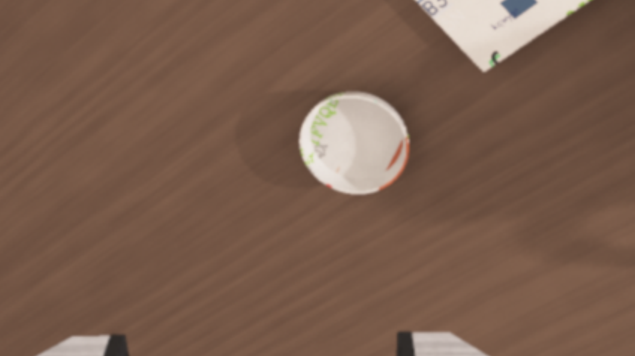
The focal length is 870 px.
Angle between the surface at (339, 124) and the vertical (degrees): 90
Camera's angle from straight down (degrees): 31
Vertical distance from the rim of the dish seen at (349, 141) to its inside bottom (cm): 0.9
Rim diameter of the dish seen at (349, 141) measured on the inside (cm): 5.2
